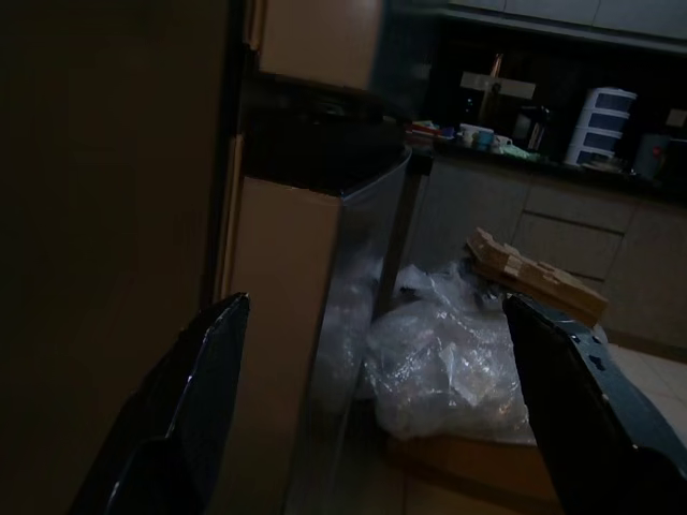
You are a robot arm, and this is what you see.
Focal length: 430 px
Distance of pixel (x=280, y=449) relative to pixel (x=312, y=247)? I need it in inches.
About 5.1 in.
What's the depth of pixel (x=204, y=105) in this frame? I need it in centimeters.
About 20.0 cm.
